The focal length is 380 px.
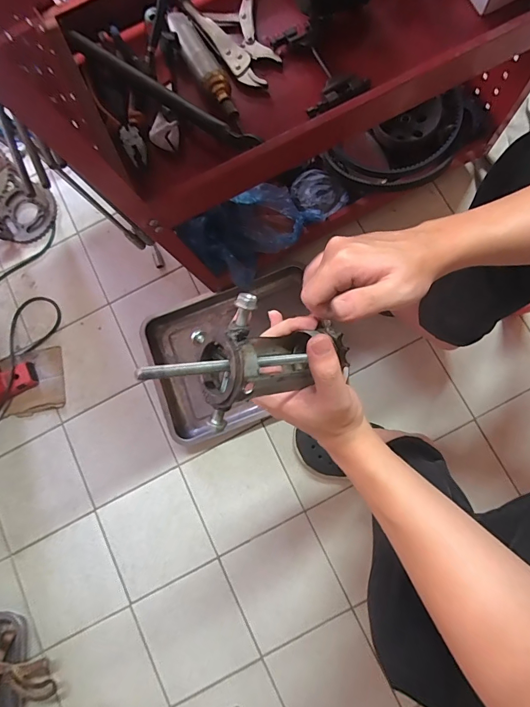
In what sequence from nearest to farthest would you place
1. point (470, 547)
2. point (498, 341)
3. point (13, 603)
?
point (470, 547) < point (498, 341) < point (13, 603)

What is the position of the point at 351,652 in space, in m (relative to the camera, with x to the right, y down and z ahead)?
(0.166, 0.555, 0.750)

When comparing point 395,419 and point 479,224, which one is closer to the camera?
point 479,224

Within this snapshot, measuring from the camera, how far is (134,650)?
0.809 metres

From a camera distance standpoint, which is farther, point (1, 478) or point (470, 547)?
point (1, 478)

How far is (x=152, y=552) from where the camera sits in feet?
2.722

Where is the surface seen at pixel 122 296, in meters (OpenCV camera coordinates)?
(-0.318, -0.133, 0.892)

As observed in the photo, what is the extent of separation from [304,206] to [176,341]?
400mm

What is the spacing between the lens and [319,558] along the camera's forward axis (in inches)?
31.02

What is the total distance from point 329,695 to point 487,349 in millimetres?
726

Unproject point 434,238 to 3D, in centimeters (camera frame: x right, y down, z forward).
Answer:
(13.5, -9.2, 28.8)

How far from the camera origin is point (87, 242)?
906mm

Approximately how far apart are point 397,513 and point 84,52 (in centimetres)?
67.8

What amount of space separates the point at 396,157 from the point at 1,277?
915mm

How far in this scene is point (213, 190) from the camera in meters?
0.490

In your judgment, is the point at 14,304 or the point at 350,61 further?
the point at 14,304

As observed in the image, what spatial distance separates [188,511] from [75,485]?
246 mm

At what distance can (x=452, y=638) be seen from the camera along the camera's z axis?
0.865ft

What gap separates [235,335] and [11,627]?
0.950 m

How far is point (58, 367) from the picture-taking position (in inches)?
35.16

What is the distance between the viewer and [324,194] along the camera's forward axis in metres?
0.753

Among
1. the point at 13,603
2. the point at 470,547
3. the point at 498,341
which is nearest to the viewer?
the point at 470,547

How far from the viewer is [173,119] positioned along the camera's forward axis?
1.703 ft
